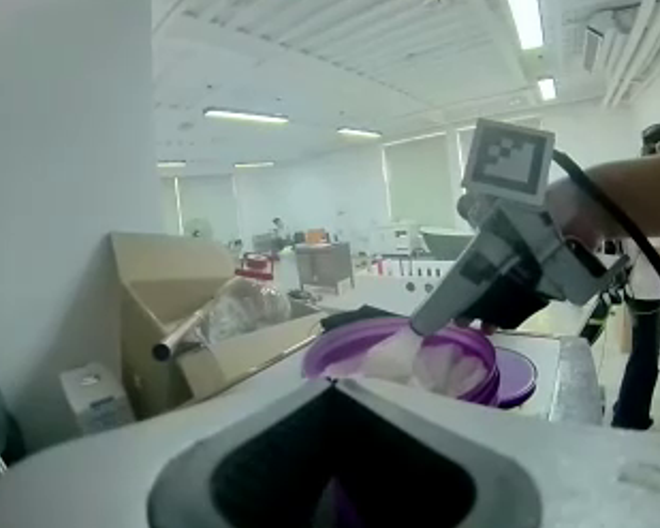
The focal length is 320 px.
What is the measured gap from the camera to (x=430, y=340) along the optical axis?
30.4cm

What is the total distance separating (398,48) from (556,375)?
3.165 m

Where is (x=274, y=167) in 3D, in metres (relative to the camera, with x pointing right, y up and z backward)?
(-0.913, 1.564, -5.049)

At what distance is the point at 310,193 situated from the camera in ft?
16.211

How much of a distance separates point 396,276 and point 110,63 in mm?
3017

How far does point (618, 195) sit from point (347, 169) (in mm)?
4839

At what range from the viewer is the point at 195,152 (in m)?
4.585

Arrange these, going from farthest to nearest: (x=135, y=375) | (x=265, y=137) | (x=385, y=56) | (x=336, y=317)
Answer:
(x=265, y=137)
(x=385, y=56)
(x=135, y=375)
(x=336, y=317)

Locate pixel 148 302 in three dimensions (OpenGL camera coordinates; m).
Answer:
(-0.676, -0.157, -1.120)

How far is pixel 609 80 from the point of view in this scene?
2804 millimetres

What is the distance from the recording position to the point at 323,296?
183.41 inches

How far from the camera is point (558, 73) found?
304.3 cm

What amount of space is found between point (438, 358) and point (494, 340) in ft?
1.220

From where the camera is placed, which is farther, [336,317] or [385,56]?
[385,56]

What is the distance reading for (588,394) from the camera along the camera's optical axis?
0.378 metres

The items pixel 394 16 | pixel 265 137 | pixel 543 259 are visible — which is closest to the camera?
pixel 543 259

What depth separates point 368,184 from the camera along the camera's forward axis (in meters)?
4.772

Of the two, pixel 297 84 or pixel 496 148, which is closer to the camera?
pixel 496 148

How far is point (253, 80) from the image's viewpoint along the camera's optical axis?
3018 mm

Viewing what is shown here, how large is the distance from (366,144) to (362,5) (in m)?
2.859

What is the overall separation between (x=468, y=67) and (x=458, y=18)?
1.110m

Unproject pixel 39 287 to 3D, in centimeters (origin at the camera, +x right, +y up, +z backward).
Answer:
(-104.6, -11.8, -93.8)

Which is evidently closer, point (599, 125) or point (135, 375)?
point (135, 375)
